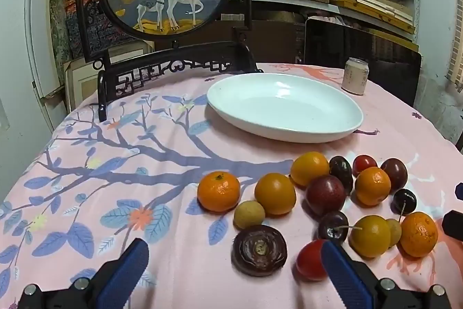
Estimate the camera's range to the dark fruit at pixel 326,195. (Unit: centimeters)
17.0 centimeters
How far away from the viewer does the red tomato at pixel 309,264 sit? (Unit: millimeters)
131 millimeters
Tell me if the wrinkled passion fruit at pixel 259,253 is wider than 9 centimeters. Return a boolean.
false
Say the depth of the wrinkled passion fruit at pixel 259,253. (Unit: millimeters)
144 millimeters
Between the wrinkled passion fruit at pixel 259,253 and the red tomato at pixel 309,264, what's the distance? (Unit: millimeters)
36 millimeters
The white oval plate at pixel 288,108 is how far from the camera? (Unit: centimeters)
34.2 centimeters
